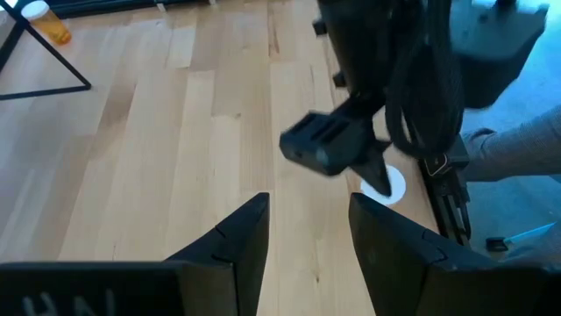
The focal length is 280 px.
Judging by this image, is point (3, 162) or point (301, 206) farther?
point (3, 162)

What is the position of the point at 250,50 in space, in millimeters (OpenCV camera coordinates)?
(-59, -196, 505)

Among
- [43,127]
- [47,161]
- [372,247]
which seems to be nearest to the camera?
[372,247]

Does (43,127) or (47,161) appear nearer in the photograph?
(47,161)

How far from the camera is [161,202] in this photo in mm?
383

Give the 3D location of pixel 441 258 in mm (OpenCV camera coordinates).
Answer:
(34, 21, 61)

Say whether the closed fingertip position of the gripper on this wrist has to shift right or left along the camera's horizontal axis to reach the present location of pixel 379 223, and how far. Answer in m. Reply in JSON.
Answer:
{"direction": "right", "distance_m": 0.017}

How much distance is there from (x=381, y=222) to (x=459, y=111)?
0.114 meters

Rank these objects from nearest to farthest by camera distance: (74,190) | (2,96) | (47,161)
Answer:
1. (74,190)
2. (47,161)
3. (2,96)

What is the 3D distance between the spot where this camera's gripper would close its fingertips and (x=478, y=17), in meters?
0.144

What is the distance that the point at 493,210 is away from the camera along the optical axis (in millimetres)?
1169

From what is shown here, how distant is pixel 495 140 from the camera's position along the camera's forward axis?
0.806m

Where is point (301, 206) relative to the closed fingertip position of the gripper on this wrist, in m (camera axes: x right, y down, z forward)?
(0.013, 0.039, 0.251)

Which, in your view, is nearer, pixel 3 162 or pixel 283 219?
pixel 283 219

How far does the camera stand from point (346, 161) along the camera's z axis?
0.167m

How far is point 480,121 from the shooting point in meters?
1.286

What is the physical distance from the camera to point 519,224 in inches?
44.51

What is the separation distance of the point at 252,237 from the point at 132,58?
1.865ft

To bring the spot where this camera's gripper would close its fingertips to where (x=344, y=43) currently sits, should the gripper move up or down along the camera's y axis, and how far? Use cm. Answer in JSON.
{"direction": "up", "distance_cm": 9.2}

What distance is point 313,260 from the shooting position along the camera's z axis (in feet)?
1.079

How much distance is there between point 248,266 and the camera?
0.243 ft

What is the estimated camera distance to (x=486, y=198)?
119.6 cm

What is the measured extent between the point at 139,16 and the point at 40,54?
0.206m

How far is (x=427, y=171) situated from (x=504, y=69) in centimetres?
23.2

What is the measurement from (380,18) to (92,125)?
0.475 m

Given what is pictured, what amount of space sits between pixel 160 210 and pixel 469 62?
36.8 cm

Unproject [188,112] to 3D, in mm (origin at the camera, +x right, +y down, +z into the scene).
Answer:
(-150, -76, 451)
